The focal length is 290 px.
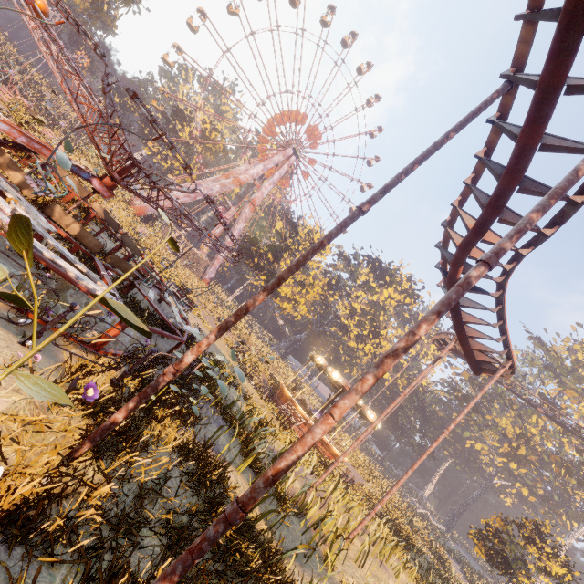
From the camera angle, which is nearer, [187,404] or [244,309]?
[244,309]

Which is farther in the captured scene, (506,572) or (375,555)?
(506,572)

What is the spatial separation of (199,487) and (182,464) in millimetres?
675

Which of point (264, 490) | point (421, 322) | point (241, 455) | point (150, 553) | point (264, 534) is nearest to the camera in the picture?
point (264, 490)

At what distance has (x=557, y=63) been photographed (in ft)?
14.3

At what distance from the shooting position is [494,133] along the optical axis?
6.48 m

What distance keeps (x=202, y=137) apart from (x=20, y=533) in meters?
58.9

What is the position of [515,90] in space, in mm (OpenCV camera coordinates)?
(4393, -3962, 5750)

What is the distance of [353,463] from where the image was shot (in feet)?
92.6

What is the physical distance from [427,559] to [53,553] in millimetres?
24246

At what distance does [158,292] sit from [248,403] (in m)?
8.52

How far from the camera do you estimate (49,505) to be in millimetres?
3078

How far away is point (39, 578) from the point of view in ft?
9.33

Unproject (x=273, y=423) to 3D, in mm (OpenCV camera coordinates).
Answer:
(-1068, 7528, 16672)

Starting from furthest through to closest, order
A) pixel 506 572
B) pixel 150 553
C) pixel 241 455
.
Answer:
pixel 506 572, pixel 241 455, pixel 150 553

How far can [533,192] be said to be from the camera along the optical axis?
19.4 feet

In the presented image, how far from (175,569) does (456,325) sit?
11.0 m

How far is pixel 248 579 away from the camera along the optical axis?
4961mm

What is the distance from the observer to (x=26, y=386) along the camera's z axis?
50.4 inches

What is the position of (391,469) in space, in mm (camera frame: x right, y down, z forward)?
(22632, 40571, 66750)

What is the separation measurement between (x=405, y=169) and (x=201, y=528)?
7263 millimetres

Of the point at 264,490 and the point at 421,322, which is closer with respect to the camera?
the point at 264,490

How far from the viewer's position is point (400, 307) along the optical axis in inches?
2253
